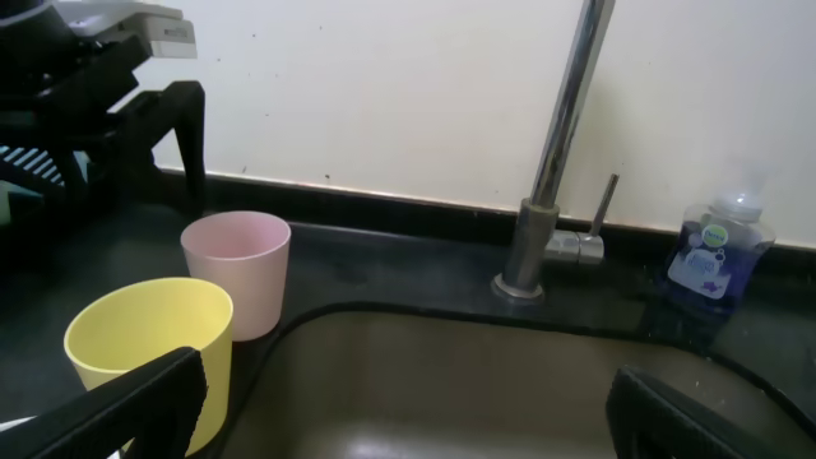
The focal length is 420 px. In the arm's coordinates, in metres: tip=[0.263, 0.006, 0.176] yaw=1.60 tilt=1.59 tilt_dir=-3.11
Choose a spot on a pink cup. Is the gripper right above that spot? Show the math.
Pink cup: at (236, 241)
Where the gripper would land: below the picture
Error right in the picture ≈ -0.137 m
Error up in the picture ≈ 0.228 m
Picture right, in the arm's axes = (cos(yaw), sin(yaw)) = (cos(1.60), sin(1.60)) = (-0.029, 1.000)
Picture up, in the arm's axes = (-sin(yaw), cos(yaw)) = (-1.000, -0.029)
Move = error right × picture right + error up × picture up = -0.137 × (-0.029, 1.000) + 0.228 × (-1.000, -0.029) = (-0.224, -0.144) m
Goal = tip + move = (0.263, 0.006) + (-0.224, -0.144) = (0.039, -0.138) m
Length of the move = √((-0.224)² + (-0.144)²) = 0.266 m
Lined up (within 0.02 m)? 0.266 ≥ 0.02, so no
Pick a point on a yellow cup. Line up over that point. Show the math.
Yellow cup: at (162, 314)
Where the gripper would land: below the picture
Error right in the picture ≈ -0.145 m
Error up in the picture ≈ 0.128 m
Picture right, in the arm's axes = (cos(yaw), sin(yaw)) = (cos(1.60), sin(1.60)) = (-0.029, 1.000)
Picture up, in the arm's axes = (-sin(yaw), cos(yaw)) = (-1.000, -0.029)
Move = error right × picture right + error up × picture up = -0.145 × (-0.029, 1.000) + 0.128 × (-1.000, -0.029) = (-0.124, -0.149) m
Goal = tip + move = (0.263, 0.006) + (-0.124, -0.149) = (0.139, -0.143) m
Length of the move = √((-0.124)² + (-0.149)²) = 0.194 m
Lined up to begin with (within 0.02 m)? 0.194 ≥ 0.02, so no
